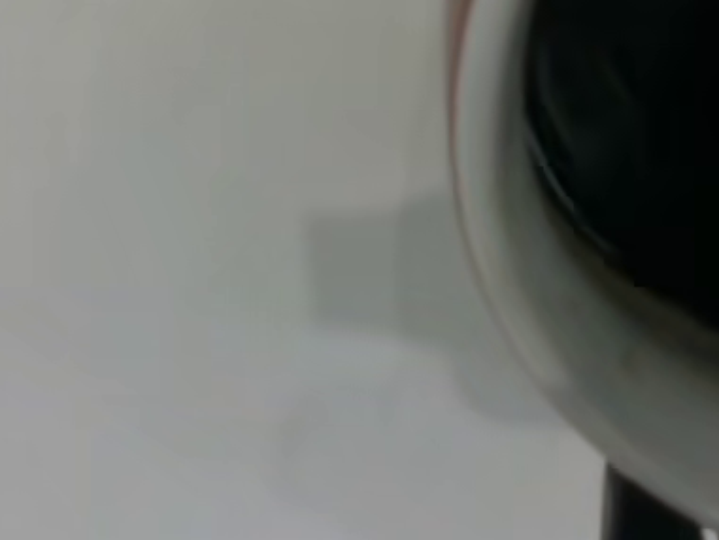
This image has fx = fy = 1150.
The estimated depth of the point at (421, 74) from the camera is 20 cm.
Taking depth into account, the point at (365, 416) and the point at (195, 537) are 5 cm apart.
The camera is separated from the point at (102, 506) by 25 cm.
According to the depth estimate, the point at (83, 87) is 21 cm from the camera.
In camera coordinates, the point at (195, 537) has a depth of 25 cm.
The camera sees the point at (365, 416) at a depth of 23 cm.
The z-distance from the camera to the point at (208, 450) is 24 cm.
